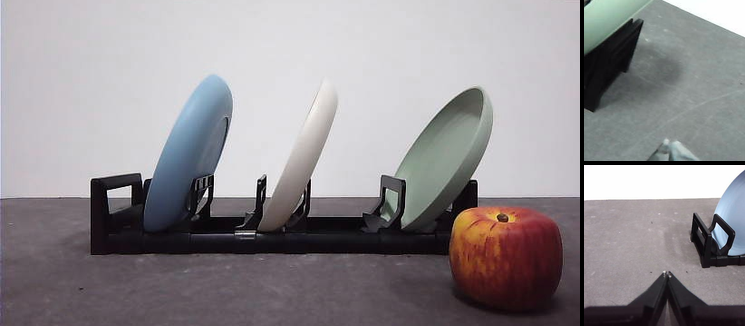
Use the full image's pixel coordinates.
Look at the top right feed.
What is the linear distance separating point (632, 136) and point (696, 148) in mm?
76

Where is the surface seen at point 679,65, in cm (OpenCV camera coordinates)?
(2.6, -2.6, 49.5)

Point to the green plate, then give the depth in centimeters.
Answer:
(606, 8), 23.6 centimeters

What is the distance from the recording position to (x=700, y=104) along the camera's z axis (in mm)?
412

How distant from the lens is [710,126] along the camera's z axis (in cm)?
37.6

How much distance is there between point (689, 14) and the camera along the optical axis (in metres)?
0.761

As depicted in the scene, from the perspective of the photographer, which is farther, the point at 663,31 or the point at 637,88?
the point at 663,31

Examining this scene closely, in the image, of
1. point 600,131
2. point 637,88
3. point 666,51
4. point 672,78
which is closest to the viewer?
point 600,131

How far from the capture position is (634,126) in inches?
12.85

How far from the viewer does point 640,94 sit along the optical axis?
0.381 meters

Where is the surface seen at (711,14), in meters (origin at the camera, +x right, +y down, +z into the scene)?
(0.125, -0.173, 0.762)

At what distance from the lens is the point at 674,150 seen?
118mm

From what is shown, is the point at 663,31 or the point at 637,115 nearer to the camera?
the point at 637,115

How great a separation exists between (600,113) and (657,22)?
34.8cm

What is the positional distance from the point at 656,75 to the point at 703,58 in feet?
0.482

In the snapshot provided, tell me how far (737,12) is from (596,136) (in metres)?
0.569

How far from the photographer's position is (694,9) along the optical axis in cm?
76.7

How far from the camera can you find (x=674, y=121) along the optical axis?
0.359 metres
